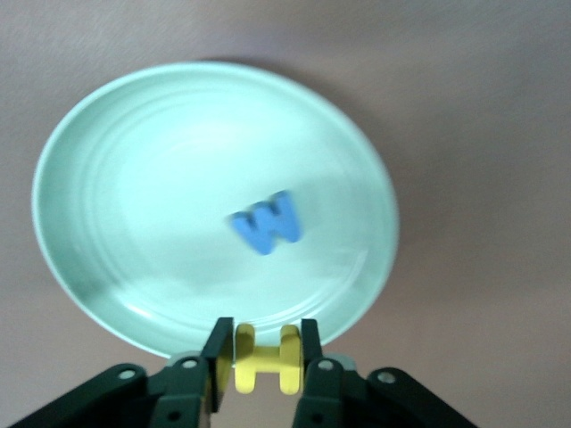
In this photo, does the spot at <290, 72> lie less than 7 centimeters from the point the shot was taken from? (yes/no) No.
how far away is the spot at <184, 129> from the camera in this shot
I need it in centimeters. Approximately 18.4 centimeters.
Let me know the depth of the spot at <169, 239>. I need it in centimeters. Approximately 21.8 centimeters.
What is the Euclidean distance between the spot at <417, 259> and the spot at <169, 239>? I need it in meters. Approximately 0.165 meters.
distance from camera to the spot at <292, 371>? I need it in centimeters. Approximately 14.3 centimeters.
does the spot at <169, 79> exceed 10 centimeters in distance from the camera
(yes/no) Yes.
